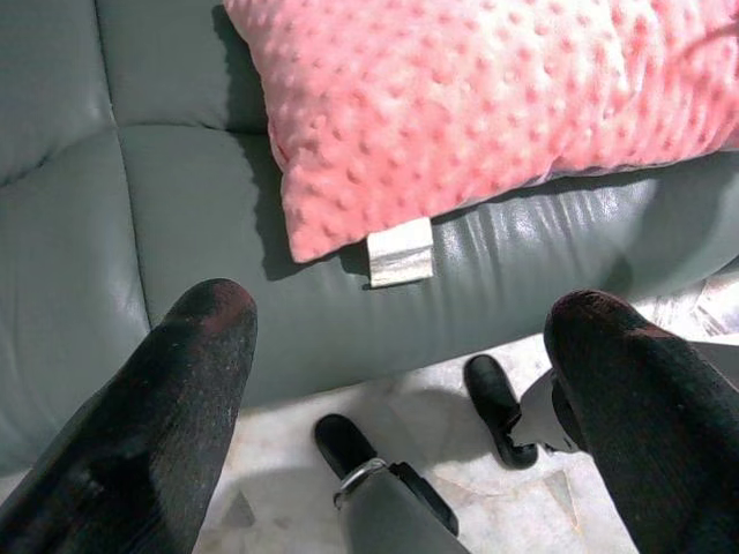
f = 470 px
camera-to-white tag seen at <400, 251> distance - 12.3 inches.
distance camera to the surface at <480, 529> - 27.8 inches.
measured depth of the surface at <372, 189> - 11.4 inches.
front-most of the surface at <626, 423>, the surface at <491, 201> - The surface at <626, 423>.
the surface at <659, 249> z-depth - 15.0 inches.
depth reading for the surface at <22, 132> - 14.2 inches.
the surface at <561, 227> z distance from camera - 14.0 inches.
